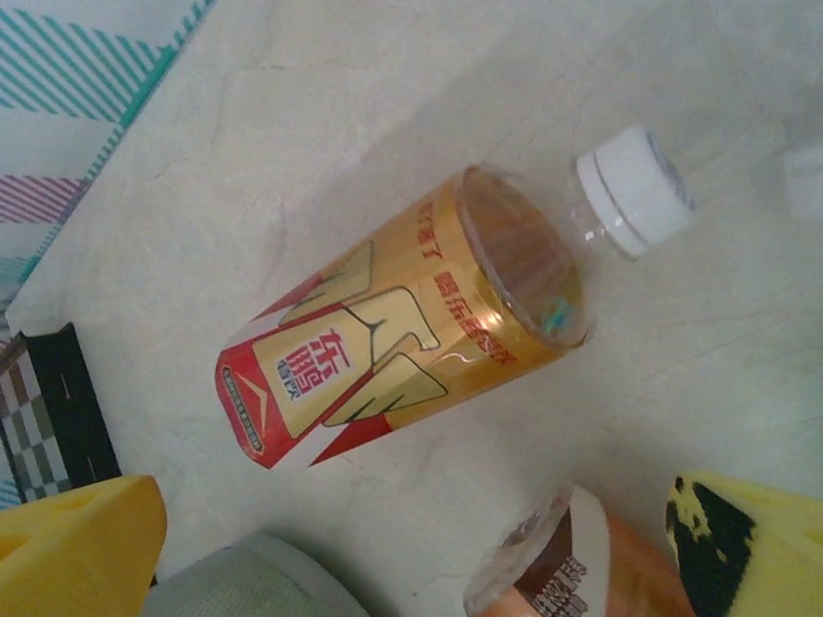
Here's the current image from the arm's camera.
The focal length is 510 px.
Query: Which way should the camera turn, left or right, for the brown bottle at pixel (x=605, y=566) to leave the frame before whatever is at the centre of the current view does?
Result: left
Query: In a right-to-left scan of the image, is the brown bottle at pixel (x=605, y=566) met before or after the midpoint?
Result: before
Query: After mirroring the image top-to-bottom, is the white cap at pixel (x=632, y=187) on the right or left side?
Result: right
